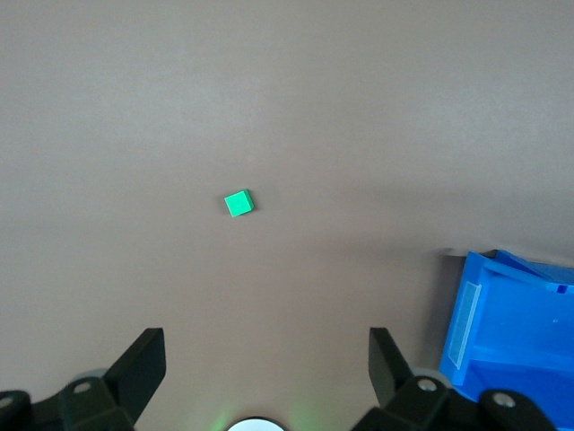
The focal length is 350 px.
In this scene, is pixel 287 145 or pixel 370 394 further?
pixel 370 394

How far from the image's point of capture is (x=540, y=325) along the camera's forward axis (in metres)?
0.63

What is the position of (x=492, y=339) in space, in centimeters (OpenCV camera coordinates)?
(37.5, 22.2, 63.7)

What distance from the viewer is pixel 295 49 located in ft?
1.80

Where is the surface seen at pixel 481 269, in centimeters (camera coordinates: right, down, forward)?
(30.4, 8.0, 54.8)

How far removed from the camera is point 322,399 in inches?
26.49

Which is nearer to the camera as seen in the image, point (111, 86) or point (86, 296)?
point (111, 86)

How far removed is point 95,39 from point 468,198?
0.67 meters

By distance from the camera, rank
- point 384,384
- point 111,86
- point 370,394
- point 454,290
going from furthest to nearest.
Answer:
1. point 370,394
2. point 454,290
3. point 111,86
4. point 384,384

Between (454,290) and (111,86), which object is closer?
(111,86)

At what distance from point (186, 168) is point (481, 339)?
61.5 cm

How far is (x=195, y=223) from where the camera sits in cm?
61.2

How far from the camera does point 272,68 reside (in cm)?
55.5

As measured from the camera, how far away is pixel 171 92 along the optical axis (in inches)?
22.31

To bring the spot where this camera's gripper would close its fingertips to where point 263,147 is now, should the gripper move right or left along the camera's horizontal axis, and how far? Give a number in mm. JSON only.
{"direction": "left", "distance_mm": 34}

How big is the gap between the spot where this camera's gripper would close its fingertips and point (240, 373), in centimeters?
56.2

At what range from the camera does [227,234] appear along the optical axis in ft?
2.02

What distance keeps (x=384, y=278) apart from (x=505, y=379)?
281 millimetres

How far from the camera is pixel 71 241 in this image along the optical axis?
0.63m

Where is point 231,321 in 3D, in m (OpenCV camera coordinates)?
(-0.108, 0.191, 0.647)

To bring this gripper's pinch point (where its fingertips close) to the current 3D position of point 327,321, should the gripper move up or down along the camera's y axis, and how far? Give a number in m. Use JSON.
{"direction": "down", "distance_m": 0.125}

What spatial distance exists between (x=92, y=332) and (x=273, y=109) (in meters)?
0.54

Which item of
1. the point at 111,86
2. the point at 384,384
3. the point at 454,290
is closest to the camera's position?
the point at 384,384

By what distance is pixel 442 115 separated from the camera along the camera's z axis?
562mm

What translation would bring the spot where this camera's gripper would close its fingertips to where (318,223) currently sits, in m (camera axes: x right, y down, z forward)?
(0.061, -0.056, 0.441)

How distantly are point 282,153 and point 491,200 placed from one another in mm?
364

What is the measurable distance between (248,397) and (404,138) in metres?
0.56
